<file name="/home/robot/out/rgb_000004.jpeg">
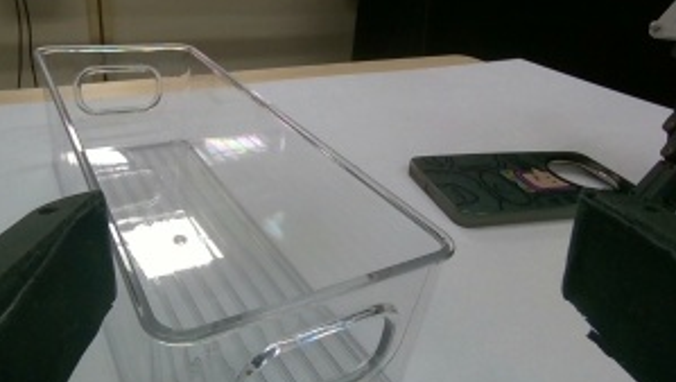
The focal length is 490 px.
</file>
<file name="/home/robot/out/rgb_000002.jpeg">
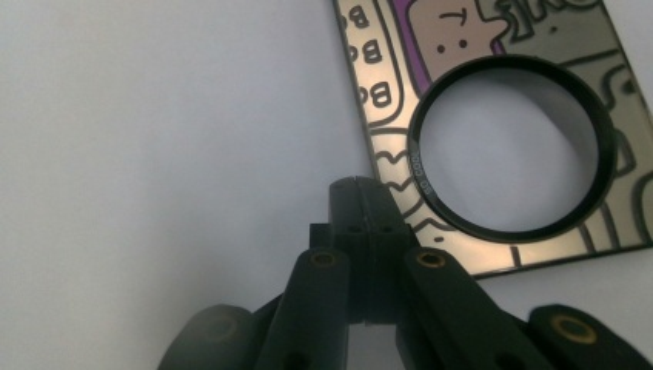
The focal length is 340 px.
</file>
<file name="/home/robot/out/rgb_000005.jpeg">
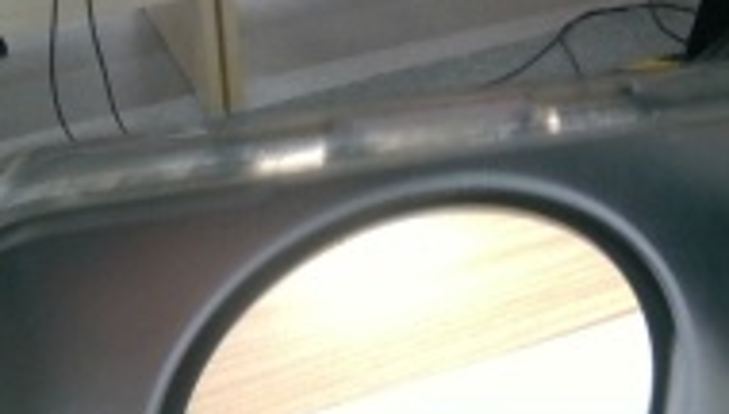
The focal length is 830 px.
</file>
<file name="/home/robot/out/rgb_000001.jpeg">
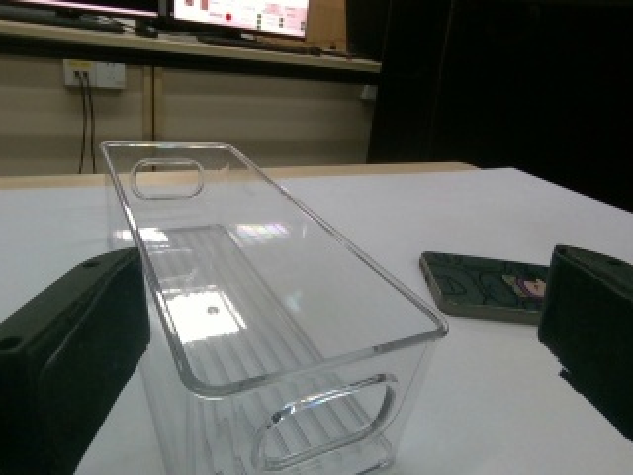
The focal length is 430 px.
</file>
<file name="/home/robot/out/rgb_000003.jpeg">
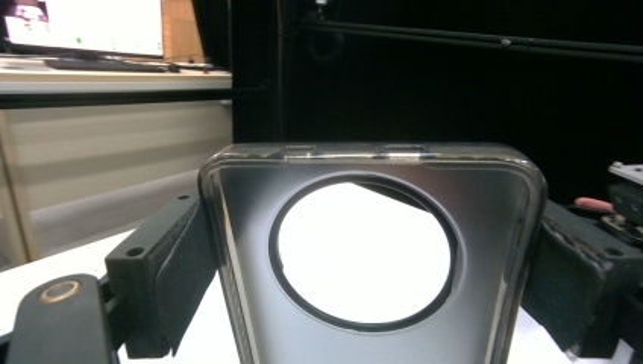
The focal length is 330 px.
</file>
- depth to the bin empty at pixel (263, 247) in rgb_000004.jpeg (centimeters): 26
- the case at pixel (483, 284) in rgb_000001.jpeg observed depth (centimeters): 33
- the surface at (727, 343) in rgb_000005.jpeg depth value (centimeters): 8
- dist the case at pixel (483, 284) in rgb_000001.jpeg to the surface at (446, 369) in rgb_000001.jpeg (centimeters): 10
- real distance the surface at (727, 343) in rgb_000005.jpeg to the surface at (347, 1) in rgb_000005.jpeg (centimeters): 186
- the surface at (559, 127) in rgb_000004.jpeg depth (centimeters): 50
